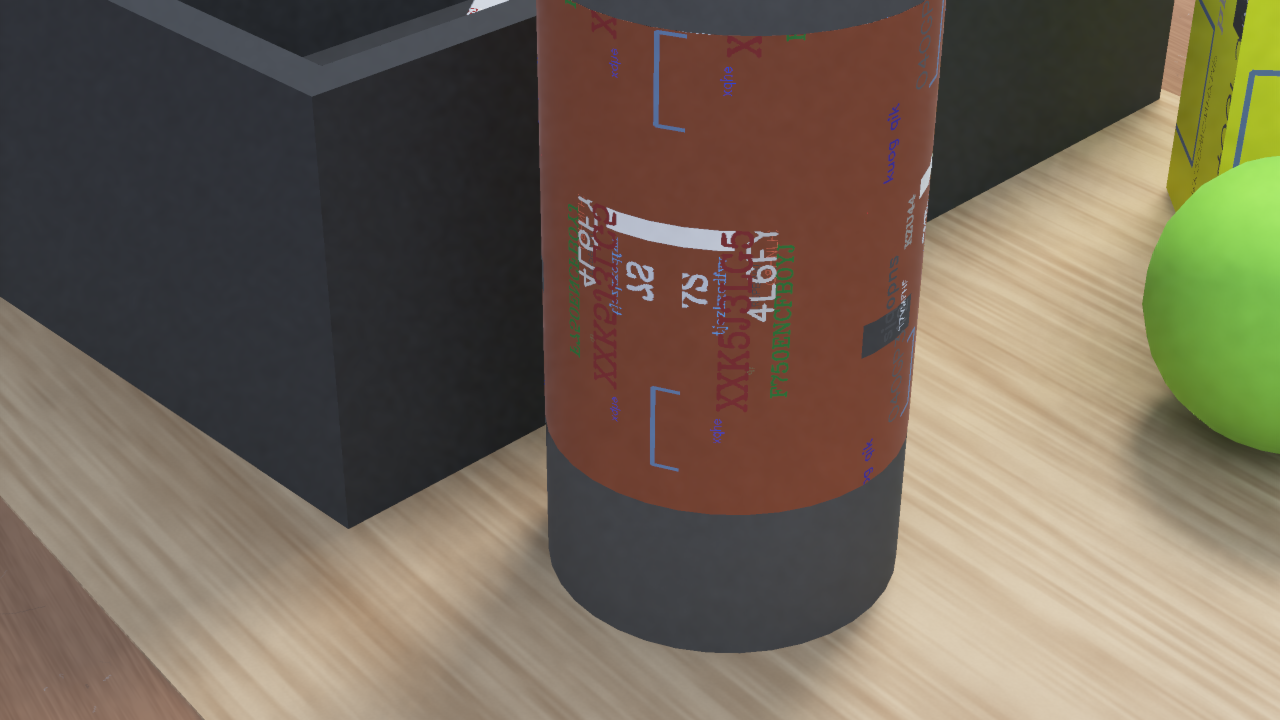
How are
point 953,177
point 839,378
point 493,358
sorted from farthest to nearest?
point 953,177 → point 493,358 → point 839,378

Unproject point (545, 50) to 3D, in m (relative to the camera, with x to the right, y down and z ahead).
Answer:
(-0.020, -0.066, 0.431)

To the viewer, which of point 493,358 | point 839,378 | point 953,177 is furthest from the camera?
point 953,177

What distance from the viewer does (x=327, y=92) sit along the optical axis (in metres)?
0.46

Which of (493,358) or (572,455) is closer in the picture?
(572,455)

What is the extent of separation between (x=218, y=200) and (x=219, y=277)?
2.4cm

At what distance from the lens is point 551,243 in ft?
1.49

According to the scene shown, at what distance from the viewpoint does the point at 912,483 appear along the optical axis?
0.54 m

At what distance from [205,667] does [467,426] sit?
0.332 ft

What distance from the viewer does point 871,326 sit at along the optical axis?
0.45 m

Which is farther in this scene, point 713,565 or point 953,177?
point 953,177

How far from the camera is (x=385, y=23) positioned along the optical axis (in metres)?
0.80

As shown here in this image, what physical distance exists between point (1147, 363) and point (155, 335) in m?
0.28

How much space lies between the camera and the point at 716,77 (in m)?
0.40

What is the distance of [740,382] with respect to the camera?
0.44m

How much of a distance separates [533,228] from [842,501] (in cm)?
11.7

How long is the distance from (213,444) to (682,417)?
165mm

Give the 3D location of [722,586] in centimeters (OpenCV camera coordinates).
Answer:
(1.9, 5.2, 46.8)

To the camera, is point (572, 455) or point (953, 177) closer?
point (572, 455)

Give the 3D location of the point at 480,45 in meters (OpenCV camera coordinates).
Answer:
(-0.038, -0.076, 0.489)

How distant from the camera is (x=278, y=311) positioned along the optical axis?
1.651ft

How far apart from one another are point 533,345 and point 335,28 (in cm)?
27.9

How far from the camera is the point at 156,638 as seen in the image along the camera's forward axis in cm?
48.2
